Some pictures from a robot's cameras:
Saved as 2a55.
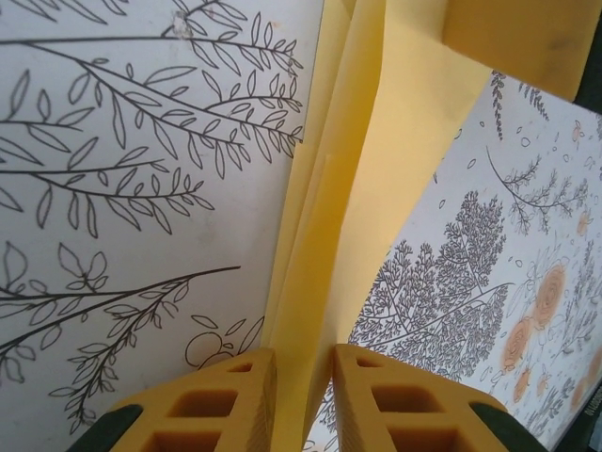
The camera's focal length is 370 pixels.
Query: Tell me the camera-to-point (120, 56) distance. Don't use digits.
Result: sixty-two millimetres
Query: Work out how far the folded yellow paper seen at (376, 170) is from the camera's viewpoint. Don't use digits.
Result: ninety-six millimetres
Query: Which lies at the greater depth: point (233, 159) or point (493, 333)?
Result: point (493, 333)
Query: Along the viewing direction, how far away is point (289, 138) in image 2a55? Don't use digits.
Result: eighty-six millimetres
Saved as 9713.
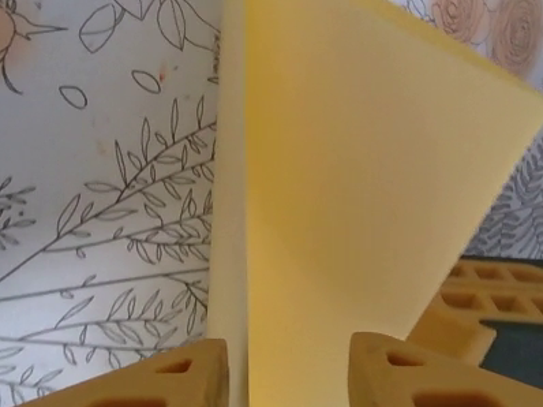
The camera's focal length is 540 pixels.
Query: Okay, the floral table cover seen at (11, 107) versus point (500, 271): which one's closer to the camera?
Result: the floral table cover seen at (11, 107)
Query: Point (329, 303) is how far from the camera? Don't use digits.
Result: one hundred twenty-three millimetres
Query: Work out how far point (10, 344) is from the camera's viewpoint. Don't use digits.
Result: one hundred twelve millimetres
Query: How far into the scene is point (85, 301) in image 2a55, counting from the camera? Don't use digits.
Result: sixty-seven millimetres
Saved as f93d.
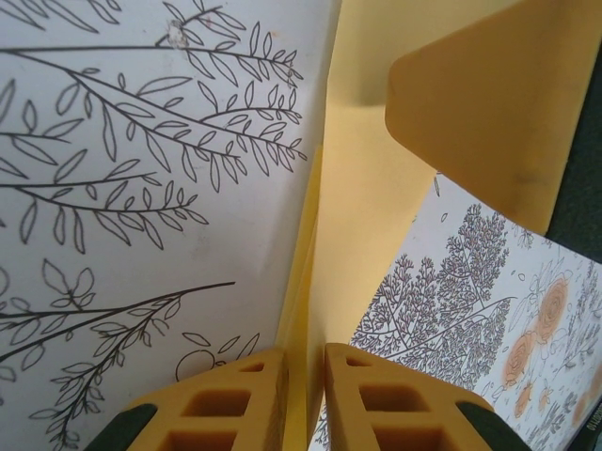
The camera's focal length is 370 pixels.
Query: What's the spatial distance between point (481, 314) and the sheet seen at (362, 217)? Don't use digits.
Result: ninety-five millimetres
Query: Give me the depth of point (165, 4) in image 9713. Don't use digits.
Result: one hundred eleven millimetres
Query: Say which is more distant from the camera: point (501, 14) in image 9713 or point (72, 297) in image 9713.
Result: point (501, 14) in image 9713
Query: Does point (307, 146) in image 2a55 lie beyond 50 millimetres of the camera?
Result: yes
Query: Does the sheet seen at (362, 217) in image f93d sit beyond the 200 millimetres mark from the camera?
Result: no
